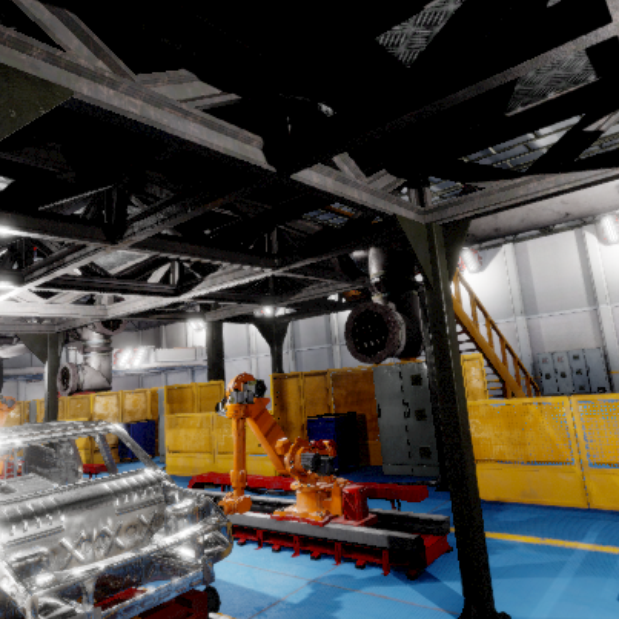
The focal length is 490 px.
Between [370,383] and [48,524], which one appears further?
[370,383]

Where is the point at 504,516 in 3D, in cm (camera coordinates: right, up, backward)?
(267, -281, -674)

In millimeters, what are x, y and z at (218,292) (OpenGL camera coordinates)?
(-1415, 283, -7841)

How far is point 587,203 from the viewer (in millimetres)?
3876

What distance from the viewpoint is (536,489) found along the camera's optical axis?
716cm

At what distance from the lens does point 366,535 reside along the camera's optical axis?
5520mm

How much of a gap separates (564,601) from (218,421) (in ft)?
28.7

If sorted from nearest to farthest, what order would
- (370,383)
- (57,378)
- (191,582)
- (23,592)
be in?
(23,592) → (191,582) → (57,378) → (370,383)

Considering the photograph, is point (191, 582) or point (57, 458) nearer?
point (191, 582)

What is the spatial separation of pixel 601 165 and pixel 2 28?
3.88m

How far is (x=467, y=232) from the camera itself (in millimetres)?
4533

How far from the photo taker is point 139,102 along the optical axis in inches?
95.9

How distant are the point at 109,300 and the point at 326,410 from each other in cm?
586

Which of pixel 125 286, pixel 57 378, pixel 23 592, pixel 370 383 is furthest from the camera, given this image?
pixel 370 383

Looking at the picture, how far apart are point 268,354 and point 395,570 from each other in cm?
3169

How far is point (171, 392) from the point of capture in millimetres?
13587

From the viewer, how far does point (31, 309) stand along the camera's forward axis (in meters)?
7.65

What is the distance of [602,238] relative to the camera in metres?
22.4

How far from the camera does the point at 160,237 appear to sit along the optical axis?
15.6 ft

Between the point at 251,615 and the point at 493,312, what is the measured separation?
2362 centimetres

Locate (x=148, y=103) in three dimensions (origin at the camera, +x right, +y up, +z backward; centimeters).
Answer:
(-81, 104, -247)

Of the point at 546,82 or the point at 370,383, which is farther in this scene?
the point at 370,383

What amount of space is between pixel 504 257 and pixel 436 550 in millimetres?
22427
